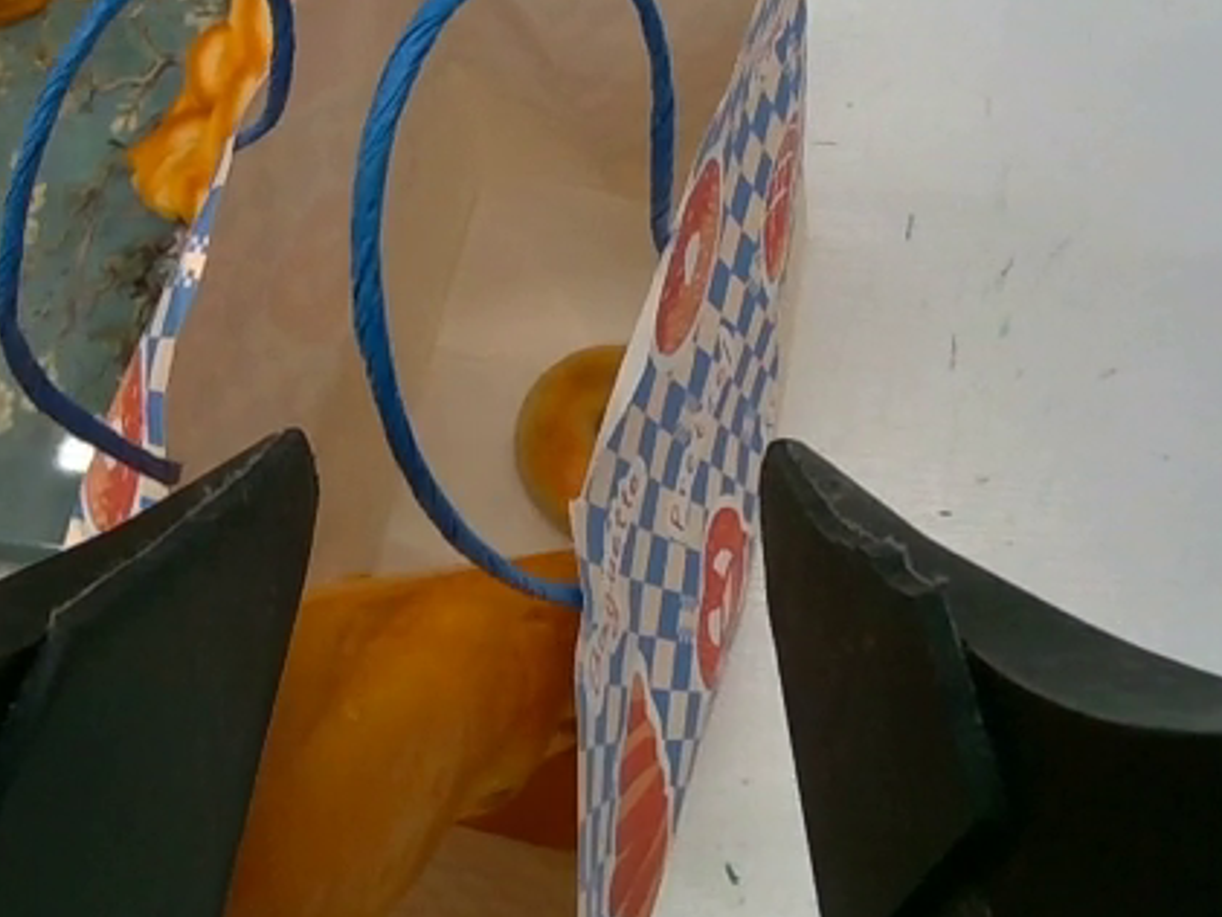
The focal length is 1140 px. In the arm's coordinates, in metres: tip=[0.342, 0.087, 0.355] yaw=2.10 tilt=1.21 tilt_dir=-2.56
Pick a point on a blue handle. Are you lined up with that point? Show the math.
Blue handle: pixel (120, 451)
Going straight down, the gripper lands at: (677, 635)
Error right in the image: about -0.105 m
Error up in the image: about 0.022 m
Image right, in the arm's axes = (cos(yaw), sin(yaw)) = (cos(2.10), sin(2.10)) = (-0.505, 0.863)
Image up, in the arm's axes = (-sin(yaw), cos(yaw)) = (-0.863, -0.505)
Move = error right * image right + error up * image up = -0.105 * (-0.505, 0.863) + 0.022 * (-0.863, -0.505) = (0.034, -0.102) m
Goal = tip + move = (0.342, 0.087) + (0.034, -0.102) = (0.376, -0.015) m
Length of the move = sqrt(0.034^2 + (-0.102)^2) = 0.108 m
Lined up (within 0.02 m)? 0.108 >= 0.02, so no
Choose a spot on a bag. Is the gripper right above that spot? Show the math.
Bag: pixel (454, 285)
Going straight down, the gripper lands at: (677, 635)
Error right in the image: about -0.097 m
Error up in the image: about 0.153 m
Image right, in the arm's axes = (cos(yaw), sin(yaw)) = (cos(2.10), sin(2.10)) = (-0.505, 0.863)
Image up, in the arm's axes = (-sin(yaw), cos(yaw)) = (-0.863, -0.505)
Move = error right * image right + error up * image up = -0.097 * (-0.505, 0.863) + 0.153 * (-0.863, -0.505) = (-0.083, -0.161) m
Goal = tip + move = (0.342, 0.087) + (-0.083, -0.161) = (0.259, -0.074) m
Length of the move = sqrt((-0.083)^2 + (-0.161)^2) = 0.181 m
Lined up (within 0.02 m)? 0.181 >= 0.02, so no
